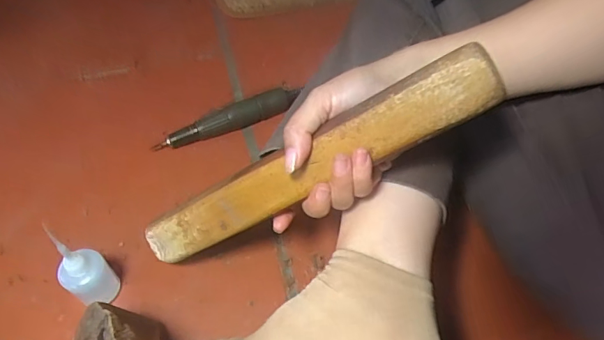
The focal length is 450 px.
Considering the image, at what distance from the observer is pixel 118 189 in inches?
18.67

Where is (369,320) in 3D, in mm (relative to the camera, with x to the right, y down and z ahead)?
(40, 89, 265)

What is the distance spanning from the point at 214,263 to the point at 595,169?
13.04 inches

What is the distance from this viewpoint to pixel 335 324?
27.5 cm

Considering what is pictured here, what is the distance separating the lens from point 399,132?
0.280 metres

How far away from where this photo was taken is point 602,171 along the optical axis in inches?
13.18

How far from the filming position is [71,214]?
1.493ft

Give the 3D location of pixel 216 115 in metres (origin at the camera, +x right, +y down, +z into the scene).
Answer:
(-0.098, -0.063, 0.511)

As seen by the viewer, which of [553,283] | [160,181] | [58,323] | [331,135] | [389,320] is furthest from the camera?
[160,181]

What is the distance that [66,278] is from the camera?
0.363 metres

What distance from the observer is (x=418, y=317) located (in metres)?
0.264

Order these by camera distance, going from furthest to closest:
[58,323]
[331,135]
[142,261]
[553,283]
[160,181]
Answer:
[160,181], [142,261], [58,323], [553,283], [331,135]

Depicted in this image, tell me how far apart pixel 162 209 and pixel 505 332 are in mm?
339

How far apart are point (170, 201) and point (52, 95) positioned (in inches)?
9.85

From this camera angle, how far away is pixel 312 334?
0.284m

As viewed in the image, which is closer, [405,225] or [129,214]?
[405,225]

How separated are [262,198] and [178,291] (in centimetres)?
14.4

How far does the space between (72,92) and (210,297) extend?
0.364 m

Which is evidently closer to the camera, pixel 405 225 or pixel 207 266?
pixel 405 225

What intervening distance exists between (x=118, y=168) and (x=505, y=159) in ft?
1.277

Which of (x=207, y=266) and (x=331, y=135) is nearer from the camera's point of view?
(x=331, y=135)

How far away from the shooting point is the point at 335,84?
0.309m

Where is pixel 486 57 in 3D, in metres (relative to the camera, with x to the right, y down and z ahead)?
(0.104, -0.063, 0.251)
